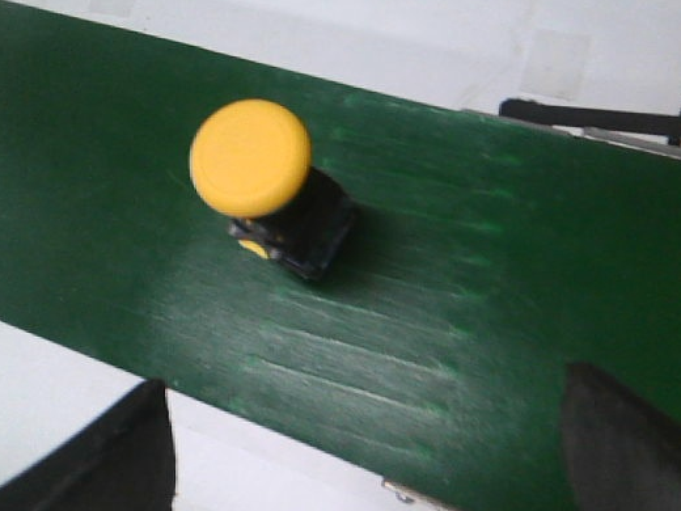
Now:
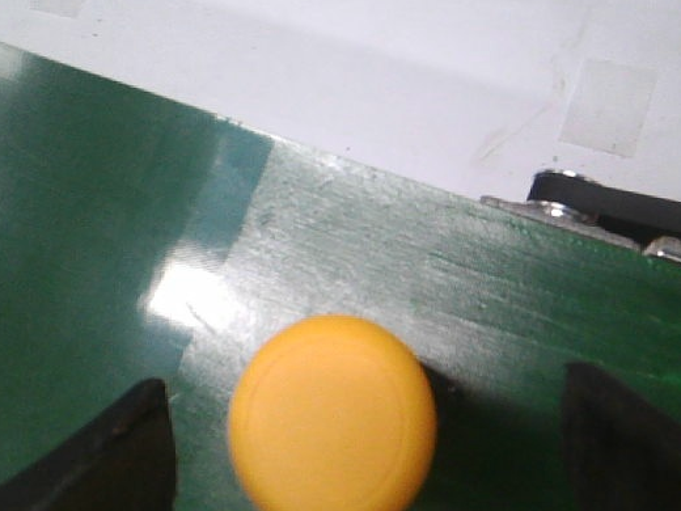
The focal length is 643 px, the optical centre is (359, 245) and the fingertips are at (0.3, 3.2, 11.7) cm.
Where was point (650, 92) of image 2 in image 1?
[586, 51]
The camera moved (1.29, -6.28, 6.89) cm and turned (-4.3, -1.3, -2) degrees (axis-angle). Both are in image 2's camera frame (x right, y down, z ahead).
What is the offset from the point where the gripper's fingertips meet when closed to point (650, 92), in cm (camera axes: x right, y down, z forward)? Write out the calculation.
In image 1: (586, 51)
Lens distortion: small
With the camera's turn undone = (586, 51) rotated by (4.3, 1.3, 2) degrees = (616, 4)
Disparity in y = 4 - 92 = -88 px
Pixels from centre = 4 - 245 = -241 px
Depth = (focal length * move down - pixels from centre * move ahead) / disparity = (643 * (-6.28) - (-241) * 6.89) / (-88) = (-4038.04 - (-1660.49)) / (-88) = -2377.55 / (-88) = 27.0 cm
Right of the camera = (x - centre x) * depth / focal length = (650 - 359) * 27.0 / 643 = 12.2 cm
Down from the camera = (y - centre y) * depth / focal length = (92 - 245) * 27.0 / 643 = -6.4 cm
From the fingertips = (right, down, depth) - fingertips = (12.2, -6.4, 27.0) - (0.3, 3.2, 11.7) = (11.9, -9.6, 15.3) cm
Between the fingers? no
